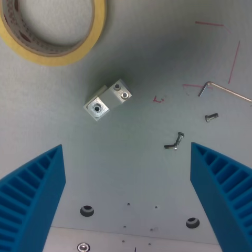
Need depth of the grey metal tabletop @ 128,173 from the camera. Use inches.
Roughly 15.9 in
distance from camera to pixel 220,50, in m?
Roughly 0.344 m
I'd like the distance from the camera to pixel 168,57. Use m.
Roughly 0.345 m
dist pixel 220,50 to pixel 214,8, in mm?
Roughly 43 mm
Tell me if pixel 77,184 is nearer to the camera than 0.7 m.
Yes
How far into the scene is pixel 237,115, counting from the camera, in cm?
Roughly 37.4 cm
